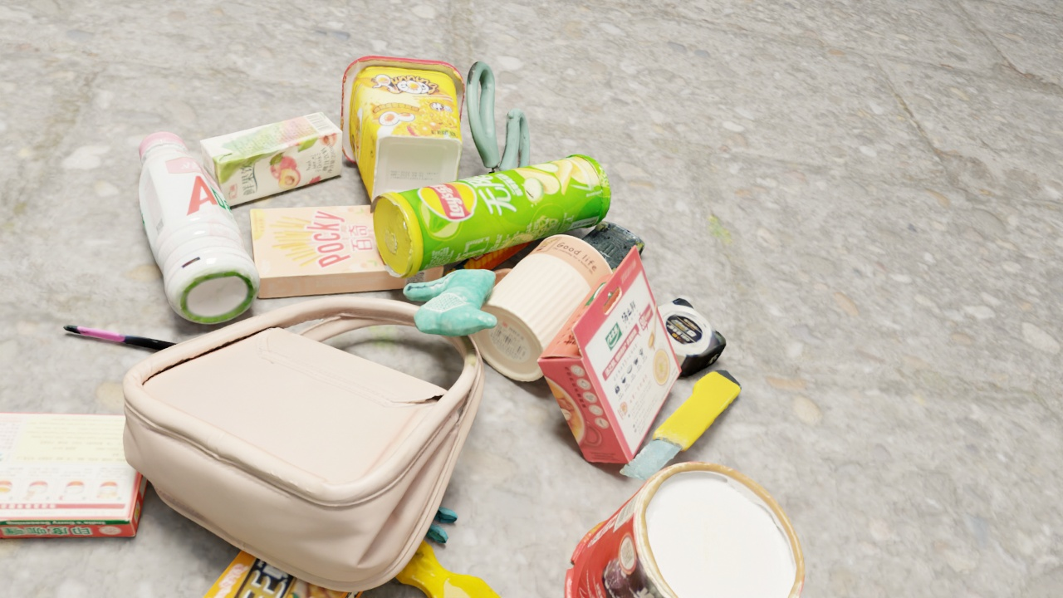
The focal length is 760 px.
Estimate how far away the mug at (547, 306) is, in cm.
64.6
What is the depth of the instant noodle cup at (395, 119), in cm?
71.1
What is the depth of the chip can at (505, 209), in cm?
67.6
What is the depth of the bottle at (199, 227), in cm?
62.8
